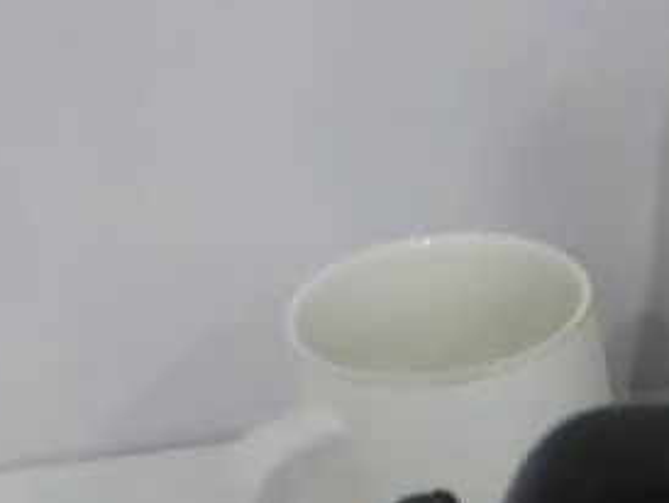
Input: What's the range from the camera to the white mug at 433,379? A rough figure will do.
Output: 280mm or so.
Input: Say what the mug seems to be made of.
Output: Glazed ceramic, by the look of it
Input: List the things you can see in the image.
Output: A white mug, a pale wall, a white surface and dark rounded shapes at the bottom edge.
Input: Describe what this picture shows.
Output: A white mug with its handle to the left stands against a plain pale grey wall, with a rounded dark object partly in view at the bottom right.
